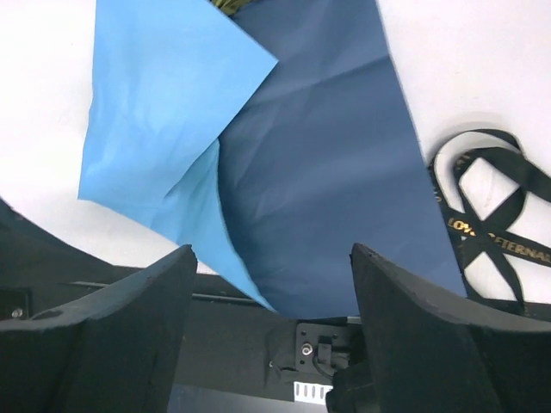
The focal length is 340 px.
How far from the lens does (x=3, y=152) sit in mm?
485

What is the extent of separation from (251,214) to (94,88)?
24.4 cm

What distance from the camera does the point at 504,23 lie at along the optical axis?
35.3 cm

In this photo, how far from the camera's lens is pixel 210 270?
1.485 ft

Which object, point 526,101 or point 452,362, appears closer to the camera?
point 452,362

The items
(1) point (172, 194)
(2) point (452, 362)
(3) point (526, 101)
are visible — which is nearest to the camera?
(2) point (452, 362)

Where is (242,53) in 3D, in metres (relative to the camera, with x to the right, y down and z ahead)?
(-0.038, -0.174, 0.369)

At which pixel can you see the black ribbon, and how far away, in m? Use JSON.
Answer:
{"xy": [495, 245], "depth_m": 0.379}

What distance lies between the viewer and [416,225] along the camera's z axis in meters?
0.39

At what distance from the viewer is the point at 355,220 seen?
0.41 m

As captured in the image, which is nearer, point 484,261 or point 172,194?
point 484,261

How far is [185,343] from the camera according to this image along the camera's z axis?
1.532 feet

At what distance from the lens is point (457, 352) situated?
64 millimetres

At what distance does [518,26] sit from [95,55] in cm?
47.4

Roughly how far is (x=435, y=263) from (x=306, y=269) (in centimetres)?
15.4

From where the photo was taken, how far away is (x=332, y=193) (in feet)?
1.33

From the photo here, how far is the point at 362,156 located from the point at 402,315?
0.33m

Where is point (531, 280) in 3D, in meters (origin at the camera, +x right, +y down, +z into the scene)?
(0.292, 0.080, 0.381)
